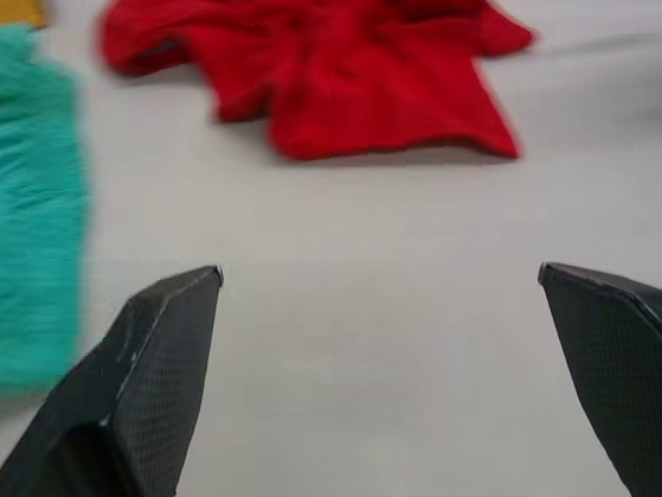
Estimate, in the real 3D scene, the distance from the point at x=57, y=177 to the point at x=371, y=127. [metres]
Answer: 0.164m
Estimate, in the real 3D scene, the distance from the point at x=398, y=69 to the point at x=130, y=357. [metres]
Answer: 0.294m
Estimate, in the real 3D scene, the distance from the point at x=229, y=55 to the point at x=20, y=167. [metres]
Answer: 0.147m
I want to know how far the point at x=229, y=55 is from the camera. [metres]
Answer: 0.302m
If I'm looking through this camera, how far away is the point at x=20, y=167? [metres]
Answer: 0.214m
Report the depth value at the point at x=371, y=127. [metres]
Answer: 0.265m
